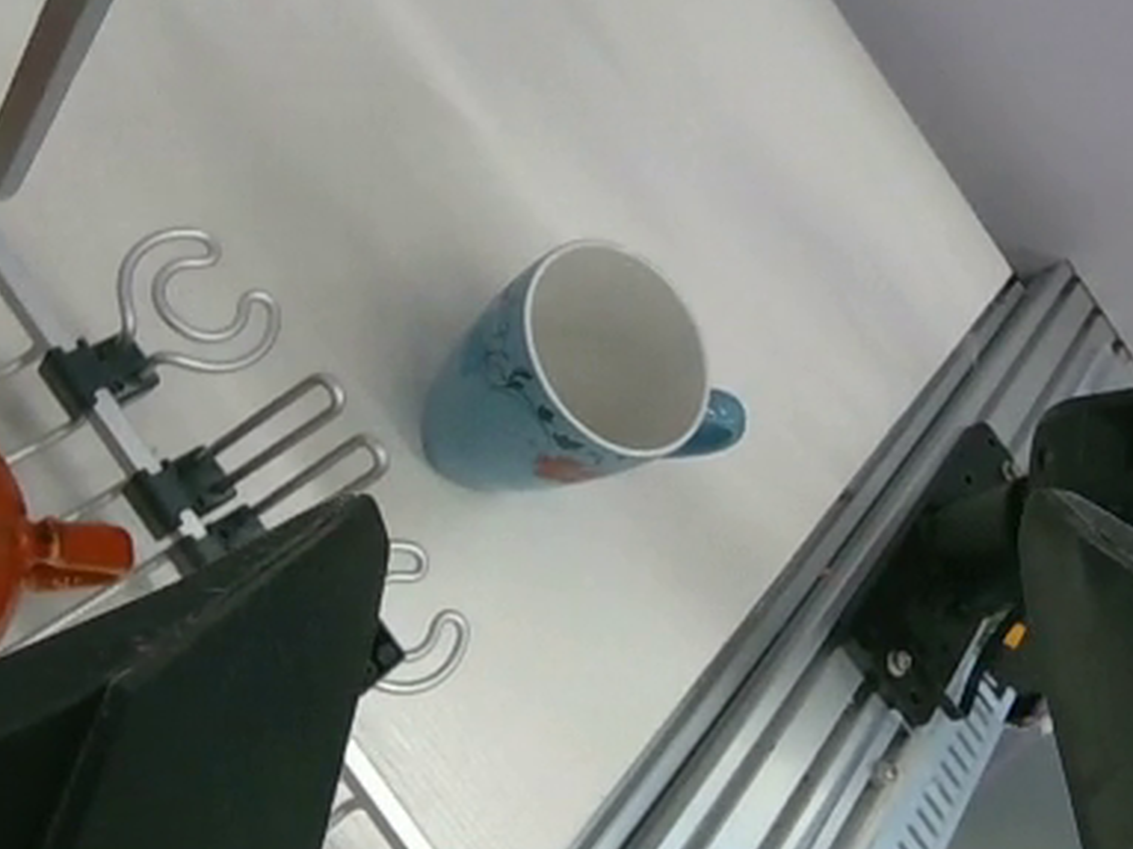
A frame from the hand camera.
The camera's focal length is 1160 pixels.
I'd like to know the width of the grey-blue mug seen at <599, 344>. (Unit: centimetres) 10.5 cm
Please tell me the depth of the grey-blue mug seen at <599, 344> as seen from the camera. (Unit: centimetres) 45.1 cm
